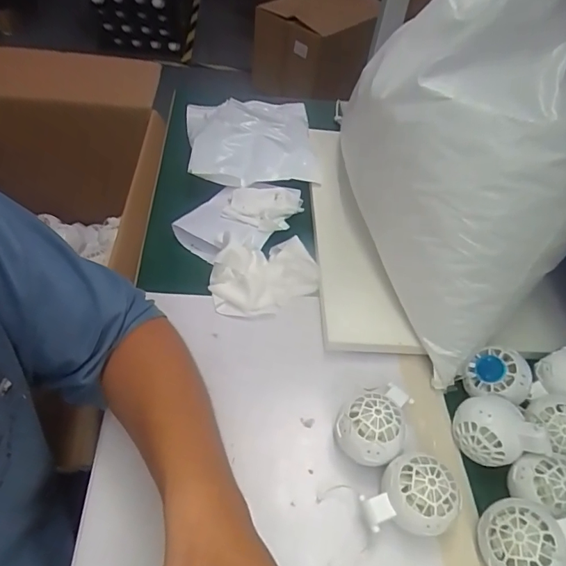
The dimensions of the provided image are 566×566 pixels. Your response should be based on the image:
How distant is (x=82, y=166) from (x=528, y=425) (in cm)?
76.3

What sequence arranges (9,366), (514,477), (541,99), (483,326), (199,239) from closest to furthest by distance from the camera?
1. (9,366)
2. (541,99)
3. (514,477)
4. (483,326)
5. (199,239)

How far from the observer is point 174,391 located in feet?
1.142

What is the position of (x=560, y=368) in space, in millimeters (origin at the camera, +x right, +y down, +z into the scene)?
(274, 84, 460)

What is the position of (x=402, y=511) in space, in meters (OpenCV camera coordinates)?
(0.096, 0.183, 0.373)

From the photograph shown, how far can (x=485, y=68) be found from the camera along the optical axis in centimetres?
39.0

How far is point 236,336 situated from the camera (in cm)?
51.2

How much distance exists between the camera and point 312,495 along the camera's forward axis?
0.412 meters

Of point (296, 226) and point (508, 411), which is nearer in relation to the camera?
point (508, 411)

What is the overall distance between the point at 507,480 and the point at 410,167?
0.984 feet

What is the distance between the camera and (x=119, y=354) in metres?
0.375

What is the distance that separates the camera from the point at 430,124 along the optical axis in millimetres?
411

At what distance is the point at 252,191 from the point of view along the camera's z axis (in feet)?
2.076

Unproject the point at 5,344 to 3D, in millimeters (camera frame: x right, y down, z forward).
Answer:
(-182, 40, 306)

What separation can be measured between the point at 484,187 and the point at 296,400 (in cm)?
26.5

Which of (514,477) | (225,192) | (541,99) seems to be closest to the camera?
(541,99)

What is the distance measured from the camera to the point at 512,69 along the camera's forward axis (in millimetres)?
384

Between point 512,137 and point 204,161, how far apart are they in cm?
41.0

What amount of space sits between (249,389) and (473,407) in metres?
0.216

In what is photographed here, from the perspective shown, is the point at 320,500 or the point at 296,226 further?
the point at 296,226

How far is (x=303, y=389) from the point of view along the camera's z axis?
1.573 ft

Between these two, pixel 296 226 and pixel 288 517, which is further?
pixel 296 226

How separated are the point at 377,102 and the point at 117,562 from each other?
1.514ft
